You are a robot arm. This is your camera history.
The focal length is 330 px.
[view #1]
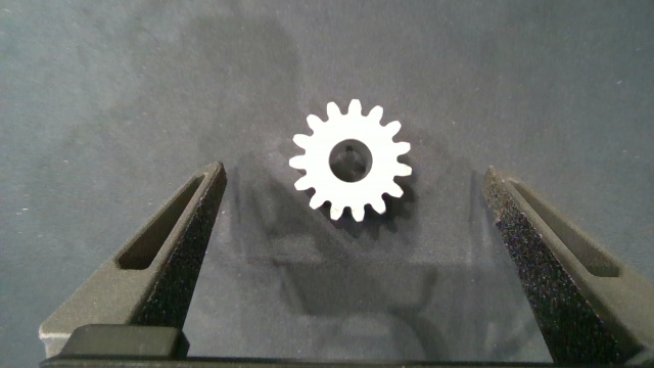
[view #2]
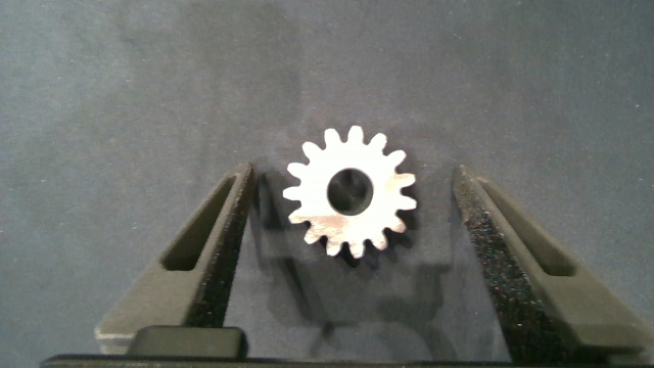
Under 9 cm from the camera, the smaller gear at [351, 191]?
No

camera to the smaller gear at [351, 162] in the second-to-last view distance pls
14.0 cm

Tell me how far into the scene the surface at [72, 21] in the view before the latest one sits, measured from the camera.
13.9 cm

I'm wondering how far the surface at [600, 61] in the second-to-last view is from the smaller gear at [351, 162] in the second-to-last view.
11.6 cm

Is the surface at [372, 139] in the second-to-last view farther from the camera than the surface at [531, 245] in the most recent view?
Yes

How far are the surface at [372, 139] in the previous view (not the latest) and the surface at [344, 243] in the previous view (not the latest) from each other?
4.8 cm

